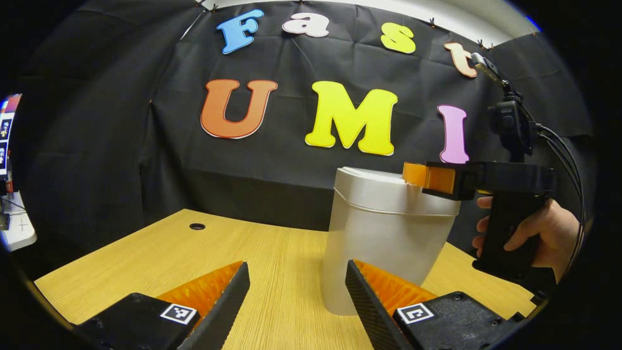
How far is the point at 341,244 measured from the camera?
10.20 inches

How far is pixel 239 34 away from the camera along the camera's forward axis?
25.10 inches

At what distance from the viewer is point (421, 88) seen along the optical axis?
0.683 metres

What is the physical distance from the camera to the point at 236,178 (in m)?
0.654

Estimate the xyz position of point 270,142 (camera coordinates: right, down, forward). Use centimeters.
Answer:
(-13.4, -12.4, 66.2)

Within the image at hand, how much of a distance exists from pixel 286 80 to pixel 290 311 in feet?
2.464

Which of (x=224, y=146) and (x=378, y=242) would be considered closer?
(x=378, y=242)

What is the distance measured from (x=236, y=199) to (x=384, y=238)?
1.818ft

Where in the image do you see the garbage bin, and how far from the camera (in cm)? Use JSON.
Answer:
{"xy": [384, 236], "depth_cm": 23.0}

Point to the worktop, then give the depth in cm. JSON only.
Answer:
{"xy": [271, 264], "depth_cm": 40.1}

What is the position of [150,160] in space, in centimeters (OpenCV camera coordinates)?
(-61.9, -7.2, 60.7)

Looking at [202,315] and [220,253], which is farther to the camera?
[220,253]

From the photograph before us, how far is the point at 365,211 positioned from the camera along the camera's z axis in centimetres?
23.0

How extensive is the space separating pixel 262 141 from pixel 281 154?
81 mm

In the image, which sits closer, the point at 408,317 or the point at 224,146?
the point at 408,317

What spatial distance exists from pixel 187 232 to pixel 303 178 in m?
0.409

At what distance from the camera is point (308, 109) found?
0.663m

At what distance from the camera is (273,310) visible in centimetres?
25.7

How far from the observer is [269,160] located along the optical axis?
2.180 ft
